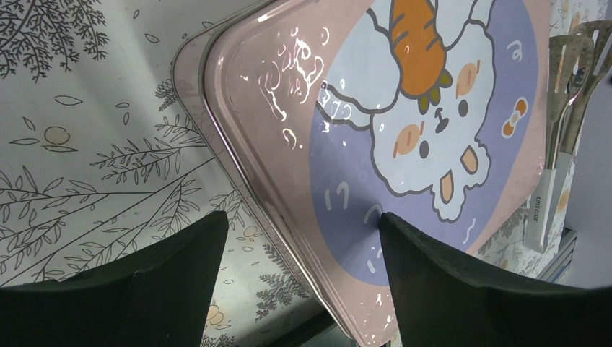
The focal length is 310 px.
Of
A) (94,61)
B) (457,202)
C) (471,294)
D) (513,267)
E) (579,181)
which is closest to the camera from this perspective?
(471,294)

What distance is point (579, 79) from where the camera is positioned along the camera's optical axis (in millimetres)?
304

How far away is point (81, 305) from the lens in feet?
0.17

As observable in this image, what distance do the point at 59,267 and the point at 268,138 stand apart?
0.11 metres

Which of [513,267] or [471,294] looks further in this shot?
[513,267]

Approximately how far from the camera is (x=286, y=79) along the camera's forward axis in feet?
0.34

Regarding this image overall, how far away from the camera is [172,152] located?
14.3 cm

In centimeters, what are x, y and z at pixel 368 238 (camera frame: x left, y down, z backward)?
(-3.0, 3.0, -15.1)

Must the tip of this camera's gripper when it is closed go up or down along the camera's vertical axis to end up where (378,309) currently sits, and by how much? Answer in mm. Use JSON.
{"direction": "down", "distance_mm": 54}

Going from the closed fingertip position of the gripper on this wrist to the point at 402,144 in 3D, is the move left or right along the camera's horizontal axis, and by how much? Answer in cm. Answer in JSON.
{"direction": "right", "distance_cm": 4.7}

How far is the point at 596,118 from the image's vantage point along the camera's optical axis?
1.568ft

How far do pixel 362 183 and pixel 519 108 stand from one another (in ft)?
0.42

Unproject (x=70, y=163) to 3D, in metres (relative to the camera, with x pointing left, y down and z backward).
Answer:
(0.095, -0.006, -0.122)

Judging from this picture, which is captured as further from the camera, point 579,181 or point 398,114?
point 579,181

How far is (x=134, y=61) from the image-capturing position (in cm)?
12.5

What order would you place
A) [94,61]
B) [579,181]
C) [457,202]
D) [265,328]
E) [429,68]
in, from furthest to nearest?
1. [579,181]
2. [265,328]
3. [457,202]
4. [429,68]
5. [94,61]

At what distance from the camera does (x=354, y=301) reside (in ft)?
0.52

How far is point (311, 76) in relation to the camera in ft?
0.36

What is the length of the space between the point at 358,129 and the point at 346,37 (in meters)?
0.04

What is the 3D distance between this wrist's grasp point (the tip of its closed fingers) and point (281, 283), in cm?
7.6

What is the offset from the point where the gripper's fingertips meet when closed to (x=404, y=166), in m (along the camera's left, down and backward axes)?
(-0.050, -0.024, -0.003)

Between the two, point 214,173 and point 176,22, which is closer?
point 176,22

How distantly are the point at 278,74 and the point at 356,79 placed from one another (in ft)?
0.12

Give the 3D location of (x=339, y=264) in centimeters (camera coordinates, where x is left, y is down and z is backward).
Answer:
(-1.5, 4.1, -14.4)

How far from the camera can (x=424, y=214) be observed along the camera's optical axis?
0.17m

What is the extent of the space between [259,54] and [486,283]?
87 millimetres
